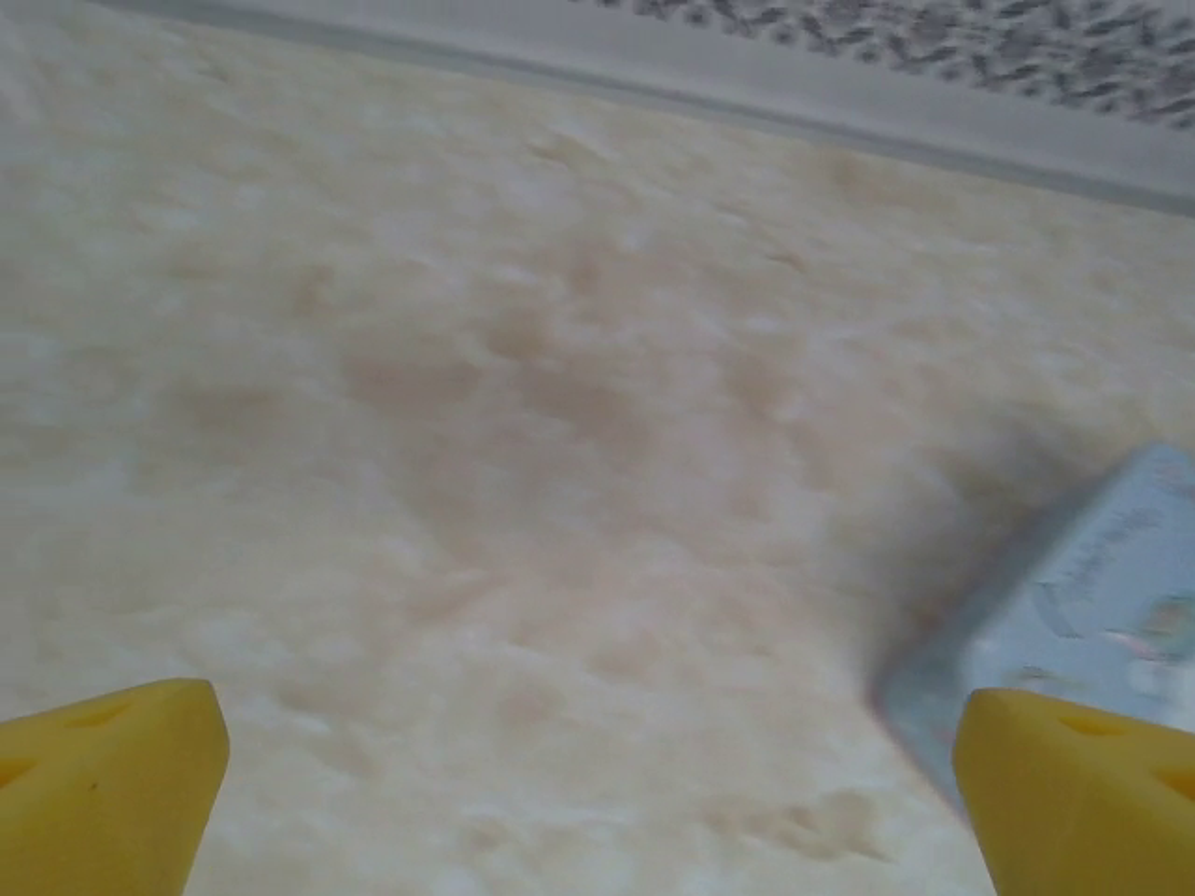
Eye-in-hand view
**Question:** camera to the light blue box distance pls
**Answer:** About 28.8 cm.

